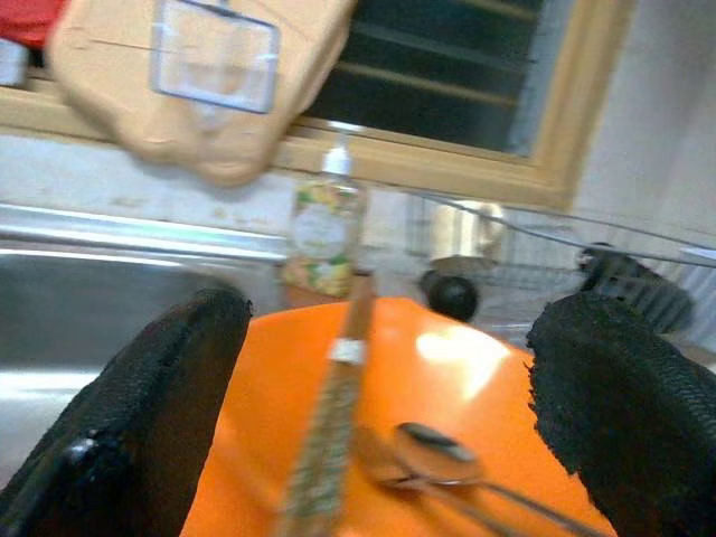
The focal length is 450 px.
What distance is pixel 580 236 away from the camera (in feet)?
2.26

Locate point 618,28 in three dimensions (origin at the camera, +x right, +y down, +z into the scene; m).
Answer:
(0.370, -0.334, 0.628)

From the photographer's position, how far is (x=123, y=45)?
497 millimetres

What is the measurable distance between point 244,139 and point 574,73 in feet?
1.62

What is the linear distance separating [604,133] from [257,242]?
1.749ft

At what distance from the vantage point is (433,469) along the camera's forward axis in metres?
0.21

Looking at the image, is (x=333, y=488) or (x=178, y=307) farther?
(x=333, y=488)

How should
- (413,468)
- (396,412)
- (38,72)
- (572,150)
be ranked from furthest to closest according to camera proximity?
(572,150) > (38,72) > (396,412) > (413,468)

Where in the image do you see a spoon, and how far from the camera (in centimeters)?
[430,445], 23.1 centimeters

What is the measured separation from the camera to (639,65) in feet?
2.12

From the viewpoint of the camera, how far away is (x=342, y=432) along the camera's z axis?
0.15 meters

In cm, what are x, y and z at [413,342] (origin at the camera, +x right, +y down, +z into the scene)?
(3.6, 4.9, 28.4)

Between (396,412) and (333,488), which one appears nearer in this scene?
(333,488)

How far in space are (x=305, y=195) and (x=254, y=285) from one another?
0.11 meters

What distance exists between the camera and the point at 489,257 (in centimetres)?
52.6

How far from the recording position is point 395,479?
0.690 feet

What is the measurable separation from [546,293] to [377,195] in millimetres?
249

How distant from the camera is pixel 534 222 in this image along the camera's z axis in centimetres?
67.2
